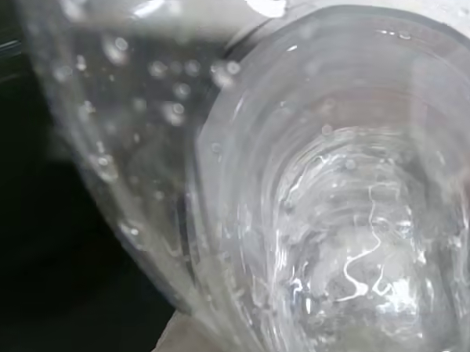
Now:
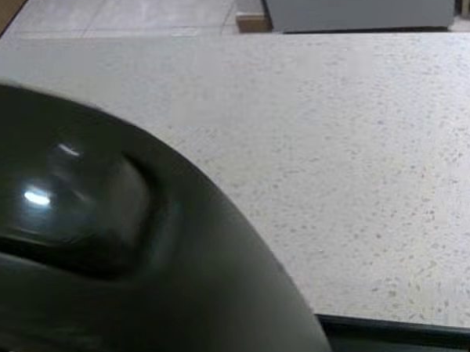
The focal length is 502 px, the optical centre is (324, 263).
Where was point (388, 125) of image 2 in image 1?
out of view
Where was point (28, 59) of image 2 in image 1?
out of view
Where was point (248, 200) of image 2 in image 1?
out of view
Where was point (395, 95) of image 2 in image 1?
out of view
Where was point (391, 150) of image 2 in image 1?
out of view
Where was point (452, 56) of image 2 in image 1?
out of view
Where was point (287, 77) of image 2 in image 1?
out of view
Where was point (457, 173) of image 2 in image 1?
out of view
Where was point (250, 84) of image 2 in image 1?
out of view
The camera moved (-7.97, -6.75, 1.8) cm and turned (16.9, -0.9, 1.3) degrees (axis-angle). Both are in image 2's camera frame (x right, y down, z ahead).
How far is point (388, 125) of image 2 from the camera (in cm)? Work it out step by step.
In image 1: out of view, so can't triangulate
Depth by eye ≈ 35.2 cm
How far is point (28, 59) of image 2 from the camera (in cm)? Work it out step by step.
In image 1: out of view, so can't triangulate
Depth by eye ≈ 46.2 cm
